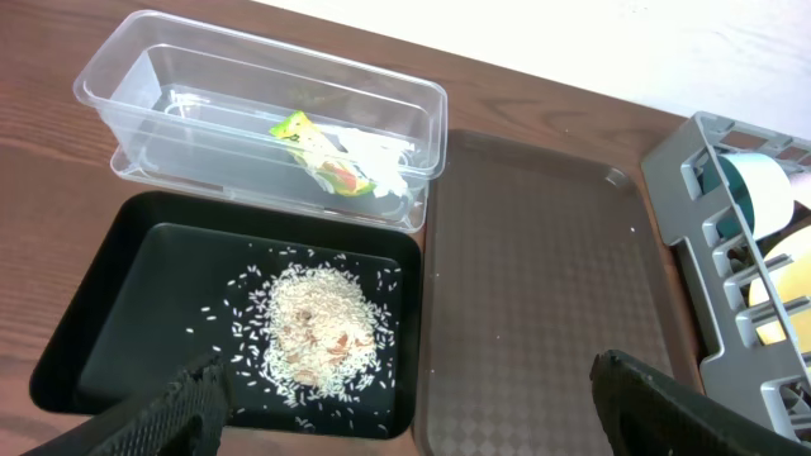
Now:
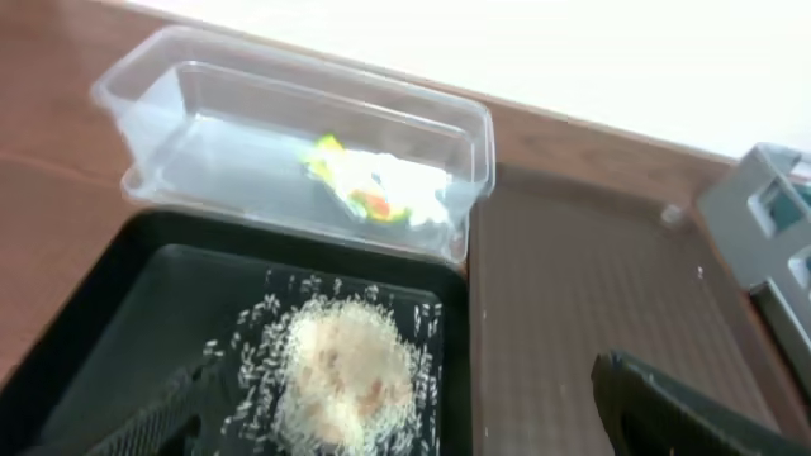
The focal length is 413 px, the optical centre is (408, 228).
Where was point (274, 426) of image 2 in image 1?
[261, 373]
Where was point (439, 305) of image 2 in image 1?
[398, 270]
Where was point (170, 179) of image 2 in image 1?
[153, 160]
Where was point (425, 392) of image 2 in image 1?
[384, 342]
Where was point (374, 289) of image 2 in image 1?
[342, 257]
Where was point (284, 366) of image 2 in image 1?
[267, 326]
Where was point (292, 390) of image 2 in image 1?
[274, 345]
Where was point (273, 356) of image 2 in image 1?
[257, 318]
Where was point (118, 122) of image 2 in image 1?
[101, 115]
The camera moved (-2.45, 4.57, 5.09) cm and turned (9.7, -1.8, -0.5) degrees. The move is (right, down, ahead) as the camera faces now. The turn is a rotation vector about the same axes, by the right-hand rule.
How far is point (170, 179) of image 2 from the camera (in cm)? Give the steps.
Same point in image 1: (153, 160)
Lens distortion: small
Corrected for the turn = (153, 160) rotated by (-9.7, 1.8, 0.5) degrees = (174, 229)
Shift in y = 229 - 179 = 50 px
Pixels from centre = 229 - 228 = 1 px
Depth = (focal length * move down - pixels from centre * move ahead) / shift = (413 * 4.57 - 1 * 5.09) / 50 = (1887.41 - 5.09) / 50 = 1882.32 / 50 = 37.6 cm
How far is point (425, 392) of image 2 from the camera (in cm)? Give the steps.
Same point in image 1: (384, 342)
Lens distortion: small
Corrected for the turn = (384, 342) rotated by (-9.7, 1.8, 0.5) degrees = (395, 421)
Shift in x = 395 - 425 = -30 px
Pixels from centre = 395 - 408 = -13 px
Depth = (focal length * move right - pixels from centre * move ahead) / shift = (413 * (-2.45) - (-13) * 5.09) / (-30) = (-1011.85 - (-66.17)) / (-30) = -945.68 / (-30) = 31.5 cm
